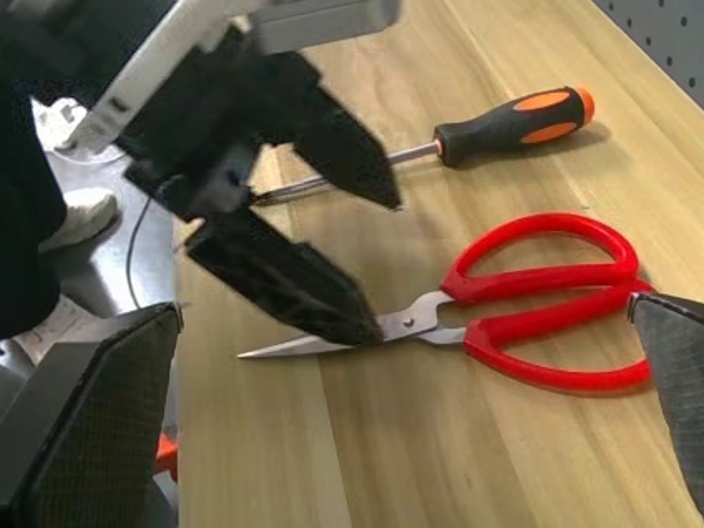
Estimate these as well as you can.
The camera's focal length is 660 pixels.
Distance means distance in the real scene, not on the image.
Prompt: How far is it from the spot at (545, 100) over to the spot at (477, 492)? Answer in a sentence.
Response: Measured in 3D, the distance from the spot at (545, 100) to the spot at (477, 492) is 0.200 m.

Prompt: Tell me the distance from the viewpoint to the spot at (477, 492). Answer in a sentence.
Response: By my estimate, the spot at (477, 492) is 0.211 m from the camera.

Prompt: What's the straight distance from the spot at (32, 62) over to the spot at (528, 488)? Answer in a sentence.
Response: As the crow flies, the spot at (32, 62) to the spot at (528, 488) is 0.193 m.

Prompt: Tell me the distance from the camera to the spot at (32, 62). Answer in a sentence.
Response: The camera sees the spot at (32, 62) at a depth of 0.170 m.

